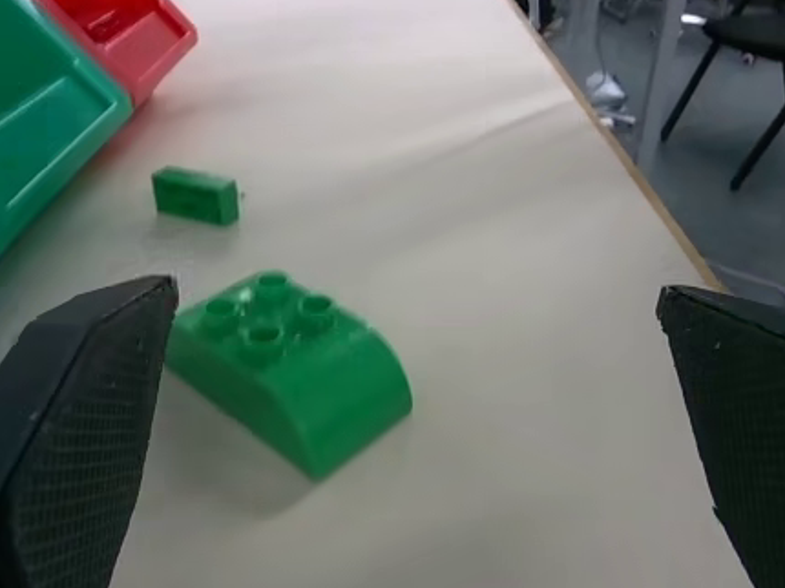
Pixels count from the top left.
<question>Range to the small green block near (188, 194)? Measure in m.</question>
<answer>0.261 m.</answer>
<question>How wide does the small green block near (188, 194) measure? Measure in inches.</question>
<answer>0.7 in.</answer>
